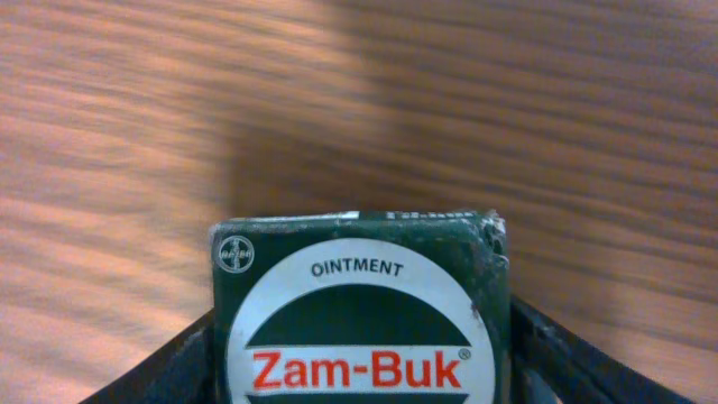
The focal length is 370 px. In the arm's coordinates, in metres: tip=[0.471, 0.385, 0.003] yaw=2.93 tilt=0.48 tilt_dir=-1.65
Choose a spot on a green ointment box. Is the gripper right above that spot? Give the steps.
Green ointment box: at (360, 279)
Where the gripper would land: (355, 334)
Offset right in the picture ≈ 0.002 m
Offset up in the picture ≈ 0.018 m
Picture right, in the arm's axes = (cos(yaw), sin(yaw)) = (cos(2.93), sin(2.93)) = (-0.978, 0.210)
Picture up, in the arm's axes = (-sin(yaw), cos(yaw)) = (-0.210, -0.978)
Move = offset right × picture right + offset up × picture up = 0.002 × (-0.978, 0.210) + 0.018 × (-0.210, -0.978) = (-0.006, -0.017) m
Target = tip + move = (0.471, 0.385) + (-0.006, -0.017) = (0.465, 0.368) m
Length of the move = √((-0.006)² + (-0.017)²) = 0.018 m
Lined up (within 0.02 m)? 0.018 < 0.02, so yes
